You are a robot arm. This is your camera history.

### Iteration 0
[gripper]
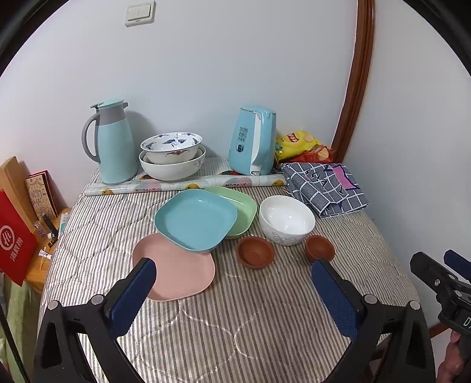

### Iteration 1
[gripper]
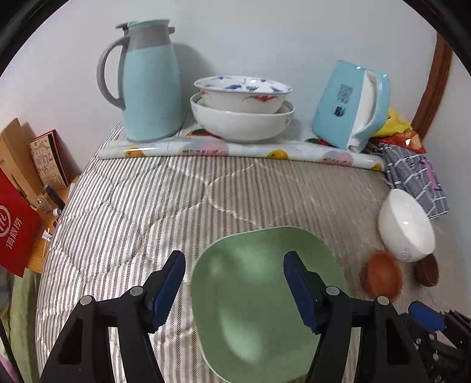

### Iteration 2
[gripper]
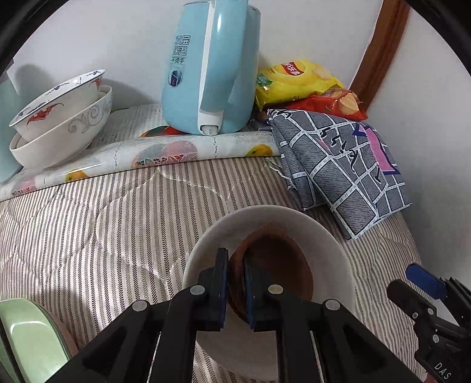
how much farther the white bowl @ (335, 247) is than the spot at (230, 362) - 5.3 centimetres
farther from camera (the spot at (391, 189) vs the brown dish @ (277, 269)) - the spot at (391, 189)
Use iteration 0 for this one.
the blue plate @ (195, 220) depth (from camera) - 35.8 centimetres
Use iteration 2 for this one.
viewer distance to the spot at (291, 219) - 14.0 centimetres
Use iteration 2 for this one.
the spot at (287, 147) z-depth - 21.8 centimetres
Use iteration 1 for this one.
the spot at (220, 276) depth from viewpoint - 15.8 centimetres
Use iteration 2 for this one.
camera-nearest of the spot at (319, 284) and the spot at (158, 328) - the spot at (158, 328)
